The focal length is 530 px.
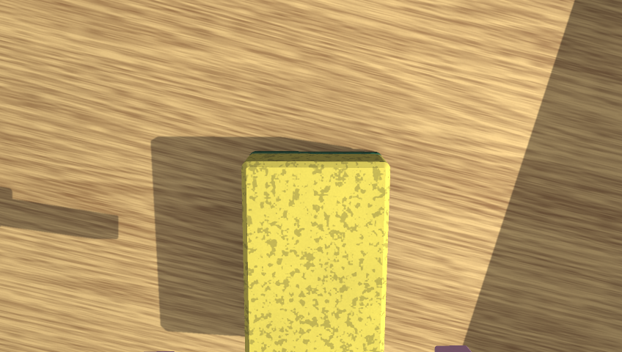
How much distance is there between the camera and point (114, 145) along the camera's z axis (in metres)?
0.228

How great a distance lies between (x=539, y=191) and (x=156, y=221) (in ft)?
0.552

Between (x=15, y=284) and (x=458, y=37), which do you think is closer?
(x=458, y=37)

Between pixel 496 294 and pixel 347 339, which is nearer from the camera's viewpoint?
pixel 347 339

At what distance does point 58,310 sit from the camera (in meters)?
0.243

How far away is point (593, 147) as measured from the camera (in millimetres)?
228

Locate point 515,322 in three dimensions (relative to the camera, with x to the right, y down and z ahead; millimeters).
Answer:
(94, 67, 244)

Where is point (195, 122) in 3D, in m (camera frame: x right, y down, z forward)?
(-0.049, -0.023, 0.226)

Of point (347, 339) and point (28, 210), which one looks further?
point (28, 210)

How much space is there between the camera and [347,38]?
0.219 metres

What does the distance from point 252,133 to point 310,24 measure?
51mm

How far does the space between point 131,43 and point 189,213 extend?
7.5cm

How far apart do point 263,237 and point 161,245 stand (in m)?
0.058

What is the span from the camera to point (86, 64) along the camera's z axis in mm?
222

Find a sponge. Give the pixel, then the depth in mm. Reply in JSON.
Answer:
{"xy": [315, 251], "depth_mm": 207}

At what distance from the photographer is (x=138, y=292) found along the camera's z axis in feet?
0.792

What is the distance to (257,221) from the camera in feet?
0.671

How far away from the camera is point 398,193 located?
23.2 centimetres
